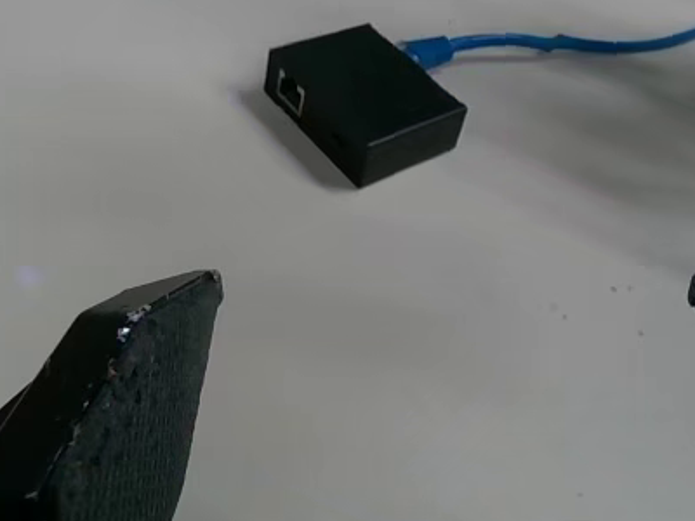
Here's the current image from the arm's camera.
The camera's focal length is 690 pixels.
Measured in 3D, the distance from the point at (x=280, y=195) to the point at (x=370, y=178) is 3 centimetres.
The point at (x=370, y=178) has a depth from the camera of 21 centimetres.
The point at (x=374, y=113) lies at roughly 22 centimetres from the camera.
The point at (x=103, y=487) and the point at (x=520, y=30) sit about 27 centimetres from each other.
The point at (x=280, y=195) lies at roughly 21 centimetres from the camera.
